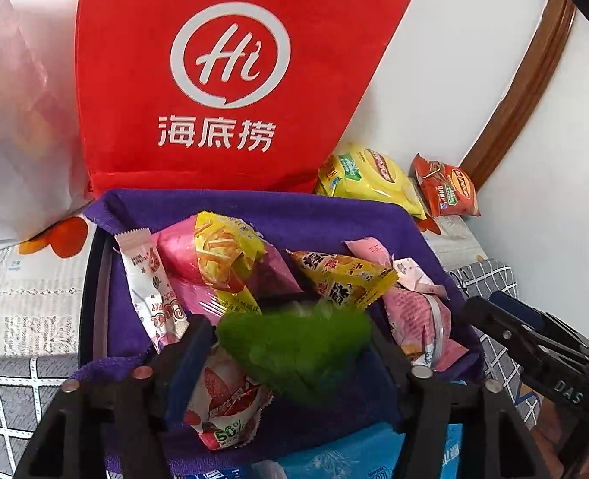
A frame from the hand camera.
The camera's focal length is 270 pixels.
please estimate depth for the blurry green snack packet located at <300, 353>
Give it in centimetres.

The depth is 9.8 centimetres.

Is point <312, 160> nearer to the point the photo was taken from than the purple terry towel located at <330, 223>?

Yes

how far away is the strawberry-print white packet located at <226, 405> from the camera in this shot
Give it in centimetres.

Somewhere near 11.4 centimetres.

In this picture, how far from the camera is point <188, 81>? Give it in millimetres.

152 millimetres or so.

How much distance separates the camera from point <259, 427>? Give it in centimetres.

About 13.5 centimetres.

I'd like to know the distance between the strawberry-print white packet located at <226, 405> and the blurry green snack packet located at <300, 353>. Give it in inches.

My estimate is 2.2 inches.

